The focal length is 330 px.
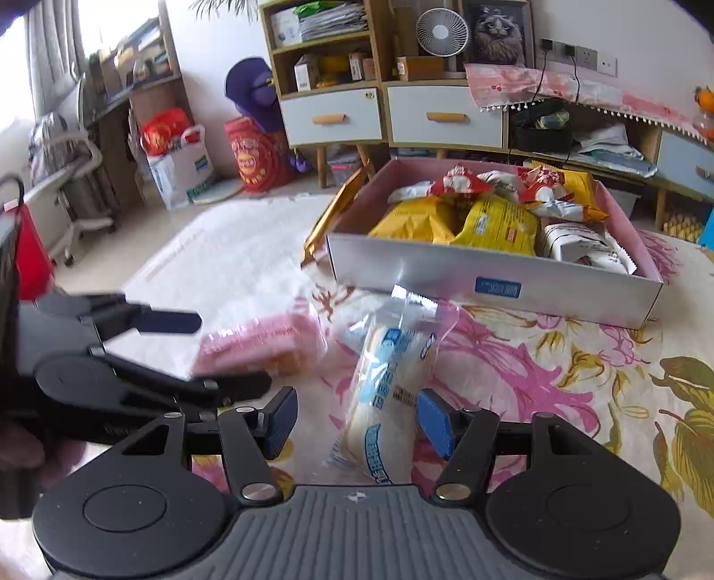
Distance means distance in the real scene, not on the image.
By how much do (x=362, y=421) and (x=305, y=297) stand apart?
0.146m

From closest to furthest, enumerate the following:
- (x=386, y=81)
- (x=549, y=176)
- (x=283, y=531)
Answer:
(x=283, y=531), (x=549, y=176), (x=386, y=81)

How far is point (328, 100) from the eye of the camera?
37.42 inches

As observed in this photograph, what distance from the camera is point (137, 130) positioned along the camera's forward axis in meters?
1.248

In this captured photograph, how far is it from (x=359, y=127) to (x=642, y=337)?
1062 millimetres

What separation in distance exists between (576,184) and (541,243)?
4.21 inches

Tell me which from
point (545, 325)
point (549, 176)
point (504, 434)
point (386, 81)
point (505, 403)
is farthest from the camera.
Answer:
point (386, 81)

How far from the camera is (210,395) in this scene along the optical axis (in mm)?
141

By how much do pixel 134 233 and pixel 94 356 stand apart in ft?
5.535

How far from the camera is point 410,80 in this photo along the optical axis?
2.725ft

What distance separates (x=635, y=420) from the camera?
0.459 feet

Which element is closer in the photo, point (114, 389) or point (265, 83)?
point (114, 389)

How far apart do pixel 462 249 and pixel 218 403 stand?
16.9 cm

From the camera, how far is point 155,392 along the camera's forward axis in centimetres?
12.6

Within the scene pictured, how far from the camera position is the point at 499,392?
0.176 meters

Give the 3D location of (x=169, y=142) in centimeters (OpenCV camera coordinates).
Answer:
(-90.2, -82.0, 123.1)

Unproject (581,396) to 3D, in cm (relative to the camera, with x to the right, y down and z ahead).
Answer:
(13.3, 4.9, 16.2)

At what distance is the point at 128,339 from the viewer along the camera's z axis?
10.53 inches

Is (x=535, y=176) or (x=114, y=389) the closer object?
(x=114, y=389)

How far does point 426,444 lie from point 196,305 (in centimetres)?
24.0

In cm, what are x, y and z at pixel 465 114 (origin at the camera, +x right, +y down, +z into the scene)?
(32.7, -61.8, 84.9)

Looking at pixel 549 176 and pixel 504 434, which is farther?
pixel 549 176

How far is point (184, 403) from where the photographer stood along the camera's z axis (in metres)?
0.130
